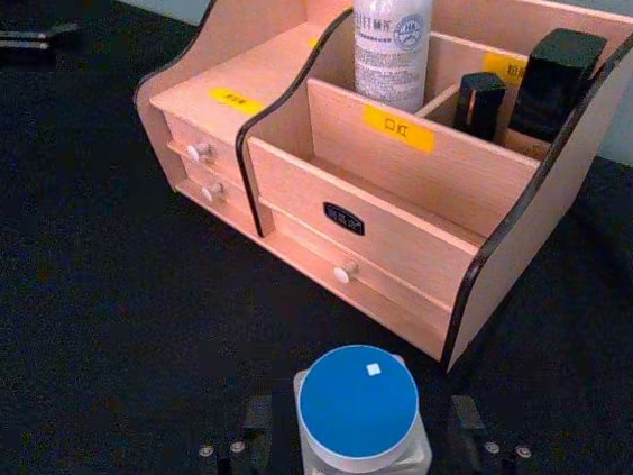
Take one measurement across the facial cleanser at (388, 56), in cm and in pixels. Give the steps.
Physical size ~ 4.2 cm
Edges: (355, 56), (427, 56)
Apparent size = 427 - 355 = 72 px
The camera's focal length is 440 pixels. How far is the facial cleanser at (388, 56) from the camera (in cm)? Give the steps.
Distance = focal length * physical size / apparent size = 440 * 4.2 / 72 = 25.7 cm
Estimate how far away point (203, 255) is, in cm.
33.5
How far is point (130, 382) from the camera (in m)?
0.27
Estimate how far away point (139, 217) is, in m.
0.37
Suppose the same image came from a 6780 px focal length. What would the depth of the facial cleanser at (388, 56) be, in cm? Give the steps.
Distance = focal length * physical size / apparent size = 6780 * 4.2 / 72 = 395.5 cm
